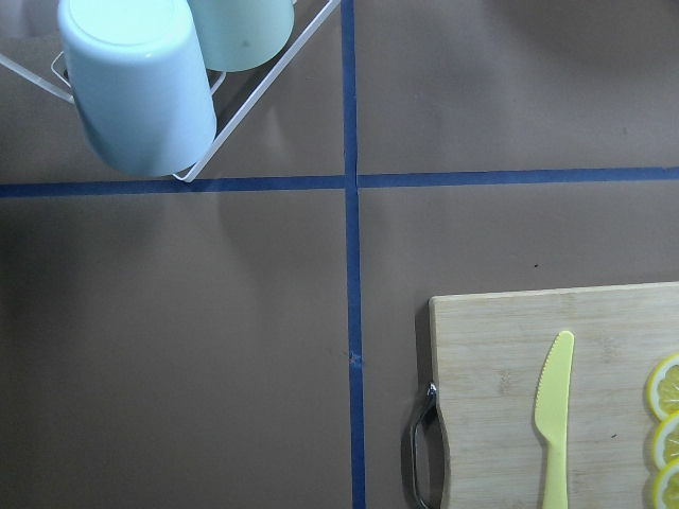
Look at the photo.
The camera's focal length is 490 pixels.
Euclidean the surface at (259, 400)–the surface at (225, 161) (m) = 0.179
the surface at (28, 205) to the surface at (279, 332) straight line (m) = 0.209
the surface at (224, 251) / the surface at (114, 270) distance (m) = 0.083
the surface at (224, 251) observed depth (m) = 0.366
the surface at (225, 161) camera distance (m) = 0.366
